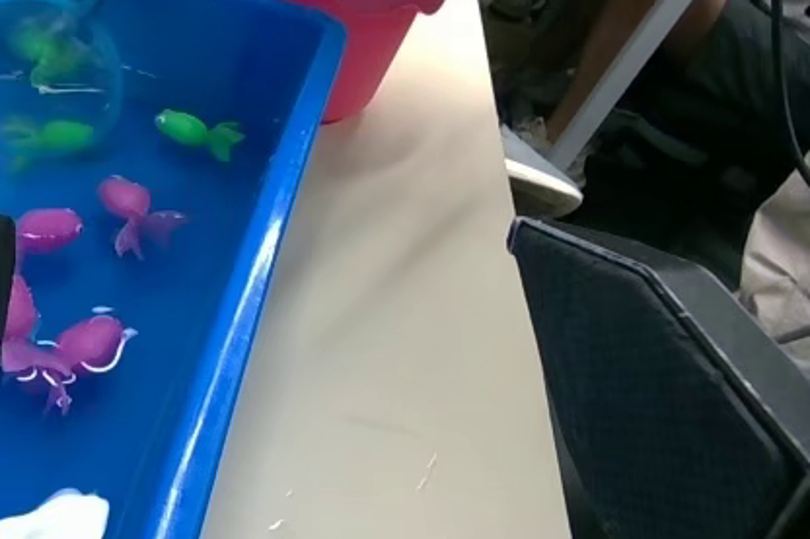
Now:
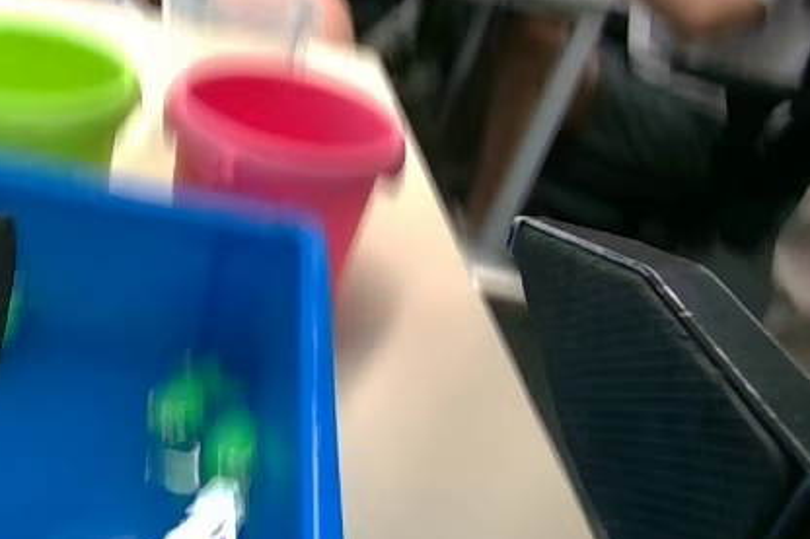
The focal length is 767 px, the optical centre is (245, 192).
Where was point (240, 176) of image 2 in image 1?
out of view
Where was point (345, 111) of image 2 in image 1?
out of view
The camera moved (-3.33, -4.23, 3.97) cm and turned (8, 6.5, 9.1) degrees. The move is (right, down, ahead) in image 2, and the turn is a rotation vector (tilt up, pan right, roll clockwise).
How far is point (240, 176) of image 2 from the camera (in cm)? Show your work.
In image 1: out of view, so can't triangulate
Depth ≈ 31.2 cm
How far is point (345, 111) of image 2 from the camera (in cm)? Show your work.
In image 1: out of view, so can't triangulate
Depth ≈ 41.1 cm
